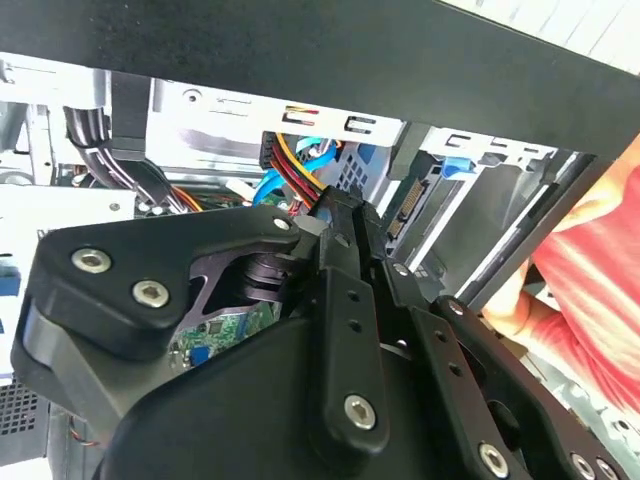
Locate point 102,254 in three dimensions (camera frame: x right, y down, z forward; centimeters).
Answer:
(-4.1, 0.3, 7.6)

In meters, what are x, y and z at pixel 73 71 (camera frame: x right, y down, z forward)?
(-0.058, -0.039, 0.093)

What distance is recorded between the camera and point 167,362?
0.074m

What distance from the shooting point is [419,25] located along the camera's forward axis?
11.3 centimetres

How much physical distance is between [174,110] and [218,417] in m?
0.083

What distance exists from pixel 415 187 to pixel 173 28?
5.30 inches

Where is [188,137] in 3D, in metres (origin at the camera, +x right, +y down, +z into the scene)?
(-0.098, -0.075, 0.298)

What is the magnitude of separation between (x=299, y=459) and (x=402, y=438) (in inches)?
0.85

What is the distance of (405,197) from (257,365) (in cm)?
14.4

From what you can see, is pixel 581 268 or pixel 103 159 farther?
pixel 581 268

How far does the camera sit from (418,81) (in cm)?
12.6

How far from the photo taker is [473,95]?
13.8 centimetres

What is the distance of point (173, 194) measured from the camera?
239 mm

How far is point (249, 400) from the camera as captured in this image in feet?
0.220

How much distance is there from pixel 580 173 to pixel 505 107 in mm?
82

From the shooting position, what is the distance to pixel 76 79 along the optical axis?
95 mm

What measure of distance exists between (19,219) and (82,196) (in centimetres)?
2.0

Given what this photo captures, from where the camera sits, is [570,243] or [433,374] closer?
[433,374]

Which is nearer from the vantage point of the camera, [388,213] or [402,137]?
[402,137]

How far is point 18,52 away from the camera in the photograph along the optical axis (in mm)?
84

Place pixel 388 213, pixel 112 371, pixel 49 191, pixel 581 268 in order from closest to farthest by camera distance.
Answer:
pixel 112 371 → pixel 49 191 → pixel 388 213 → pixel 581 268

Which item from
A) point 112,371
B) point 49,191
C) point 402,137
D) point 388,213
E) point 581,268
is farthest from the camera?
point 581,268

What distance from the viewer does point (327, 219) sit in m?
0.141
